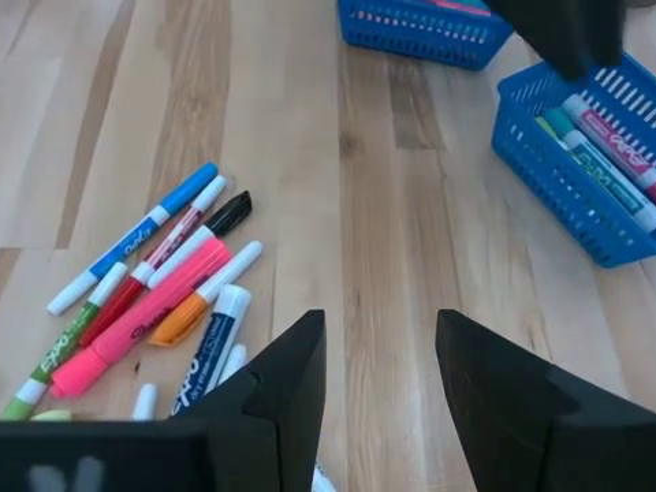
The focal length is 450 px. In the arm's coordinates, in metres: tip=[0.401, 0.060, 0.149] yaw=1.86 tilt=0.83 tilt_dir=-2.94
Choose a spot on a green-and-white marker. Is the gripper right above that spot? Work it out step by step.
Green-and-white marker: at (32, 391)
Where the gripper would land: (331, 408)
Error right in the image: about -0.161 m
Error up in the image: about 0.005 m
Image right, in the arm's axes = (cos(yaw), sin(yaw)) = (cos(1.86), sin(1.86)) = (-0.285, 0.958)
Image up, in the arm's axes = (-sin(yaw), cos(yaw)) = (-0.958, -0.285)
Move = error right * image right + error up * image up = -0.161 * (-0.285, 0.958) + 0.005 * (-0.958, -0.285) = (0.041, -0.156) m
Target = tip + move = (0.401, 0.060) + (0.041, -0.156) = (0.442, -0.096) m
Distance to move = sqrt(0.041^2 + (-0.156)^2) = 0.161 m
Lined up (within 0.02 m)? 0.161 >= 0.02, so no
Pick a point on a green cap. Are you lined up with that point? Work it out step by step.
Green cap: at (554, 115)
Where the gripper would land: (331, 408)
Error right in the image: about 0.176 m
Error up in the image: about 0.222 m
Image right, in the arm's axes = (cos(yaw), sin(yaw)) = (cos(1.86), sin(1.86)) = (-0.285, 0.958)
Image up, in the arm's axes = (-sin(yaw), cos(yaw)) = (-0.958, -0.285)
Move = error right * image right + error up * image up = 0.176 * (-0.285, 0.958) + 0.222 * (-0.958, -0.285) = (-0.263, 0.105) m
Target = tip + move = (0.401, 0.060) + (-0.263, 0.105) = (0.138, 0.165) m
Distance to move = sqrt((-0.263)^2 + 0.105^2) = 0.283 m
Lined up (within 0.02 m)? 0.283 >= 0.02, so no
